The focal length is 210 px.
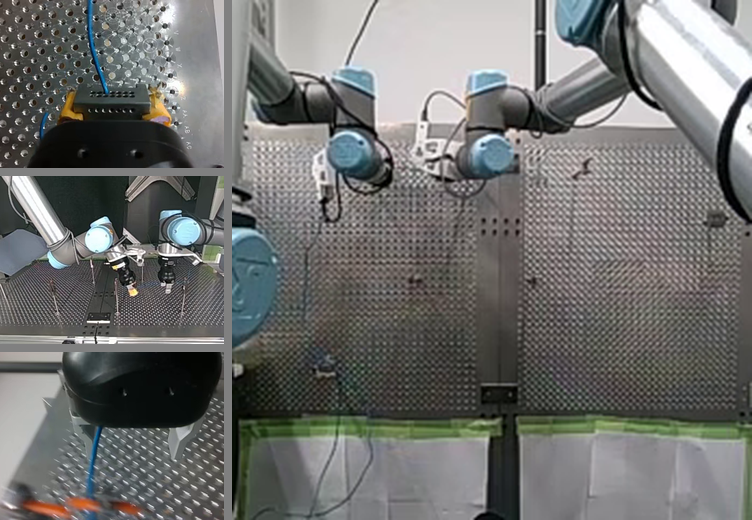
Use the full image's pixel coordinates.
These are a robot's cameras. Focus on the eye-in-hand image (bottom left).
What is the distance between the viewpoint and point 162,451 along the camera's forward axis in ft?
0.93

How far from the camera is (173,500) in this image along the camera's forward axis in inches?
9.31

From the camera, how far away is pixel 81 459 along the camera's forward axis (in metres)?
0.28

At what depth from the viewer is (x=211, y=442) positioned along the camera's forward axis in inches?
11.58

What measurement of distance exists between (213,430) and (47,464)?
0.24 meters

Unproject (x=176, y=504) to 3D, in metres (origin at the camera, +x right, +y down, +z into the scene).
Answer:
(0.071, 0.076, 0.234)

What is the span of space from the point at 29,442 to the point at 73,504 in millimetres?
136

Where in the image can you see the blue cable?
(92,460)

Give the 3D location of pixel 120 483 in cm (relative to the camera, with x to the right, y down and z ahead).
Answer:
(1.0, 5.7, 25.0)

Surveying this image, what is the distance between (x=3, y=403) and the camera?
41.2 centimetres

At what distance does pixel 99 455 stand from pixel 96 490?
0.05 m

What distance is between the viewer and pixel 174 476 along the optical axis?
0.26 meters

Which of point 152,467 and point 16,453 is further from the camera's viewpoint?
point 16,453

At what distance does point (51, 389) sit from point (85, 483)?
0.843ft

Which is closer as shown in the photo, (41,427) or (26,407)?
(41,427)

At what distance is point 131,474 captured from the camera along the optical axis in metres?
0.26

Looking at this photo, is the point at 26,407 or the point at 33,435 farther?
the point at 26,407

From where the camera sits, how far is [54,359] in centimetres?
60.2
